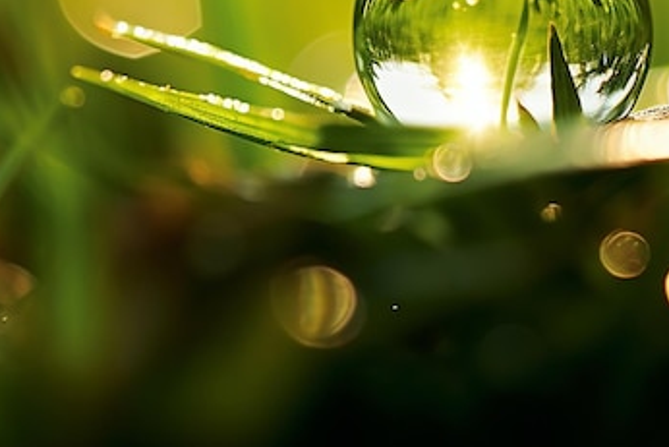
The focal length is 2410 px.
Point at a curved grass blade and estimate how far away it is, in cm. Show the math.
Position in the image: (285, 124)
Edge pixels: (72, 74), (428, 155)
Apparent size = sqrt((428 - 72)**2 + (155 - 74)**2) = 365 px
True size ~ 1.0 cm
Distance = focal length * true size / apparent size = 2410 * 1.0 / 365 = 6.6 cm
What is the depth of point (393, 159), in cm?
6.6
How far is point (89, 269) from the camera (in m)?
0.07
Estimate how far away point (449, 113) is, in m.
0.07
